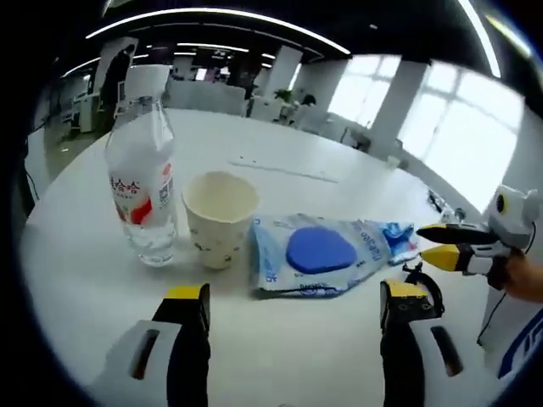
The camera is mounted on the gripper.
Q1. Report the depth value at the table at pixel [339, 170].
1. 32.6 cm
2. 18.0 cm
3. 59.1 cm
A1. 3

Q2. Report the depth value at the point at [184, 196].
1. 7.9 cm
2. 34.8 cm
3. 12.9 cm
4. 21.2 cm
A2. 3

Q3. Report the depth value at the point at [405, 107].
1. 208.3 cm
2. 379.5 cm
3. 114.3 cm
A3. 1

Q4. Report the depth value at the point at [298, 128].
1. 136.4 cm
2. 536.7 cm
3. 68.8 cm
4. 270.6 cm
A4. 4

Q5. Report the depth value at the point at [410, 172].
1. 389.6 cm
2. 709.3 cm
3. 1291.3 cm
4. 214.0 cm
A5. 4

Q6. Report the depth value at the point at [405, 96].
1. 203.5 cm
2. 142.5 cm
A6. 1

